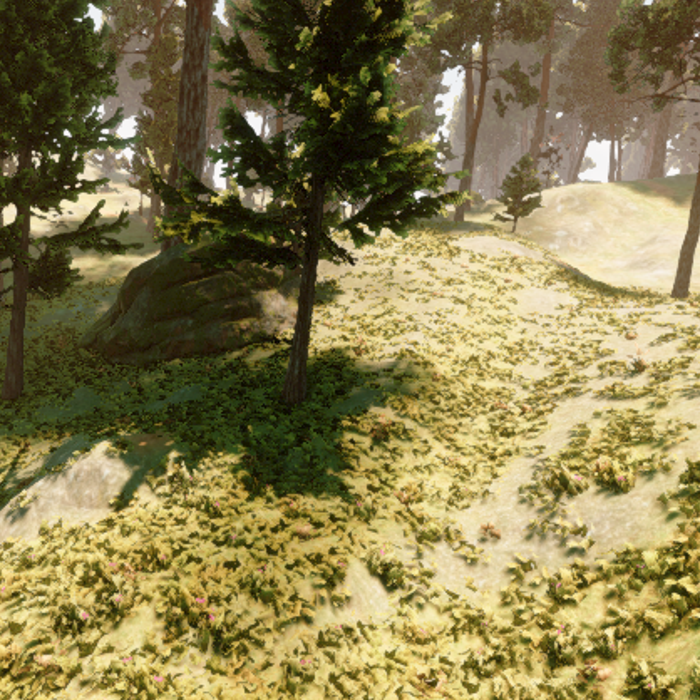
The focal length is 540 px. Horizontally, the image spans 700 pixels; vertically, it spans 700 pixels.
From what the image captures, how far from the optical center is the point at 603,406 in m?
15.5

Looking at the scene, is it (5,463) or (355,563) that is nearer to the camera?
(355,563)

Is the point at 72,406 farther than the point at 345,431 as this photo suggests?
Yes

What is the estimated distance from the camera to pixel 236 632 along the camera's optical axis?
9.32 metres

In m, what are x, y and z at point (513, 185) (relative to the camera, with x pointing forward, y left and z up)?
(38.69, -11.33, 11.84)

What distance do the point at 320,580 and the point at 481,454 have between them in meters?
6.55

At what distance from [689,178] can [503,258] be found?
33.9m

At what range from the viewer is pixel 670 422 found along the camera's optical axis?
1307 centimetres

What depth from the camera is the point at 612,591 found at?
10.2 m

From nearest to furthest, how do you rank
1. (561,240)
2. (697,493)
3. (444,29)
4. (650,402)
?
(697,493)
(650,402)
(444,29)
(561,240)

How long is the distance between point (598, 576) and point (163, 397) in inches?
554

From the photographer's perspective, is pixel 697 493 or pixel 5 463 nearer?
pixel 697 493

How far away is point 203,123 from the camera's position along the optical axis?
24.1m

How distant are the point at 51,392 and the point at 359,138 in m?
16.7

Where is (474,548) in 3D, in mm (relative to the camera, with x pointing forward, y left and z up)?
(12349, -2592, -4216)

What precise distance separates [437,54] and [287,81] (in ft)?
85.4

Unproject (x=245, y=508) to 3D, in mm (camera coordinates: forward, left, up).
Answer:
(12639, 2513, -3645)

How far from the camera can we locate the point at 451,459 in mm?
15368

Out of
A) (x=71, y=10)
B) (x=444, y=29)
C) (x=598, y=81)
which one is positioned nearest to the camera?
(x=71, y=10)

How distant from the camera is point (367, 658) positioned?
394 inches

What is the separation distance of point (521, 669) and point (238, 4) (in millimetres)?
49601

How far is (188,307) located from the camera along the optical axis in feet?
74.4

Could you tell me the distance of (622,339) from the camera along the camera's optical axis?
66.0 feet
